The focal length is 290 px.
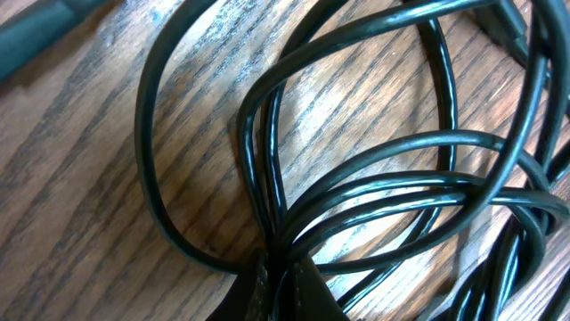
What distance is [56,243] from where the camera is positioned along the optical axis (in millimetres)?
87

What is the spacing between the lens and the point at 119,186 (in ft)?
0.29

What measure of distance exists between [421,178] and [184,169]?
7.1 cm

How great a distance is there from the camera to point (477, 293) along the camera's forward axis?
0.374 feet

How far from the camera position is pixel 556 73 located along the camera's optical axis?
0.08 meters

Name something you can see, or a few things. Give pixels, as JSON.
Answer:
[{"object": "strands", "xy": [374, 192]}]

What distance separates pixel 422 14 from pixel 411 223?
0.07m

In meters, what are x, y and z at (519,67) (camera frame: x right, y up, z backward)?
(0.091, 0.037, -0.112)

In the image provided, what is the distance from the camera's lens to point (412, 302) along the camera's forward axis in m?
0.12

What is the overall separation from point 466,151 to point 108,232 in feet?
0.43

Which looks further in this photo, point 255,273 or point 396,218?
point 396,218

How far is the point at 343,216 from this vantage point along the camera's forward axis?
0.279ft

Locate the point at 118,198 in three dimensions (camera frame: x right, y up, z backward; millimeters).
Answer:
(-52, -12, -89)

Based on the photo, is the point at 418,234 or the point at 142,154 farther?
the point at 418,234

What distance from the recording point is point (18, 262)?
3.38 inches

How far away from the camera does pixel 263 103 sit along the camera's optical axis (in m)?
0.09
